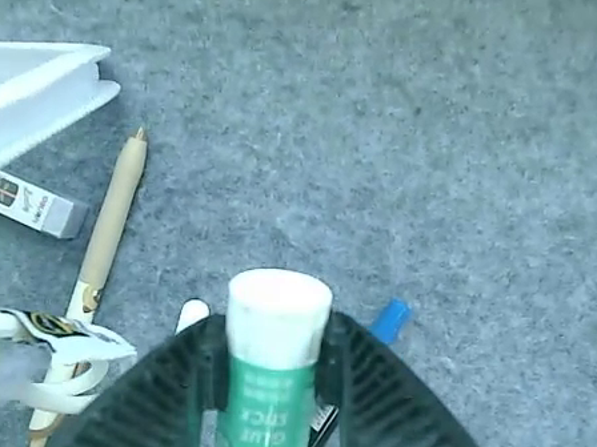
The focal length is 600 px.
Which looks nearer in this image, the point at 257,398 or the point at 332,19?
the point at 257,398

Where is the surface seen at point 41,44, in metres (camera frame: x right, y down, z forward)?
(-0.108, -0.075, 0.254)

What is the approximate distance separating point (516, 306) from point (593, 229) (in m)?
0.043

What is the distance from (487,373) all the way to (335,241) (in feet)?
0.262

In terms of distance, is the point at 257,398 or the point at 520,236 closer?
the point at 257,398

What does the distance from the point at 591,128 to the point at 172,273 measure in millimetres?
180

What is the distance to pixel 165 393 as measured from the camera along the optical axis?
10.3 centimetres

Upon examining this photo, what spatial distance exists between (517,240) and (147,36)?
176mm

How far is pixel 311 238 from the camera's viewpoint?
9.76 inches

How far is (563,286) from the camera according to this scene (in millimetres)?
239

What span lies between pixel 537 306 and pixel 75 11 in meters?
0.230

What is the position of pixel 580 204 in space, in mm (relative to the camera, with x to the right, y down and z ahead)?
(113, -8, 240)

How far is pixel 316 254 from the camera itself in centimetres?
24.7

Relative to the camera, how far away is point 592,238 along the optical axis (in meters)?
0.239

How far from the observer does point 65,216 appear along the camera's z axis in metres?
0.244

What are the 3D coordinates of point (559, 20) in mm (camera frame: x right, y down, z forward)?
(106, -83, 244)

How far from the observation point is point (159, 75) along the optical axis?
256mm

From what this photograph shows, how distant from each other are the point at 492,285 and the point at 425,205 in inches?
1.63

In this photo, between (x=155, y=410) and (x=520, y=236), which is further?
(x=520, y=236)

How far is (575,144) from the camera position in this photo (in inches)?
9.50

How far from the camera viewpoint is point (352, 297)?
245 mm
